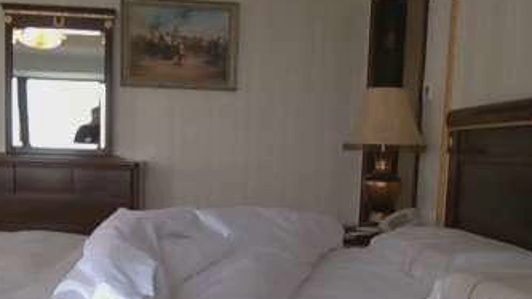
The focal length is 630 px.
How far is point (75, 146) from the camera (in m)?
4.30
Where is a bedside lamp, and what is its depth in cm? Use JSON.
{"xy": [389, 125], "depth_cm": 316.5}
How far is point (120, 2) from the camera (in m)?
4.23
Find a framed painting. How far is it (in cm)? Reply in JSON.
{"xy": [179, 43], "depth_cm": 431.2}
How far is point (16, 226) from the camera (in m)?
3.88
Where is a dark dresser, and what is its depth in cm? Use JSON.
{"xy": [8, 192], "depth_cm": 385.3}
